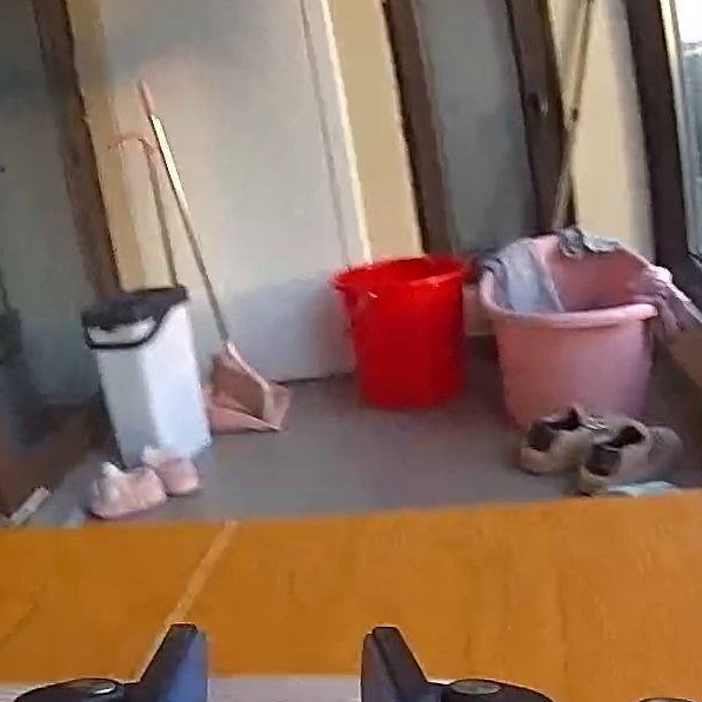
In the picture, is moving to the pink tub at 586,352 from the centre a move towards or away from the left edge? Away from.
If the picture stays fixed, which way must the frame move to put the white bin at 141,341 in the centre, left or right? Left.
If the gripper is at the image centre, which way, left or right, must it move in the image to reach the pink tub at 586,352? Right.
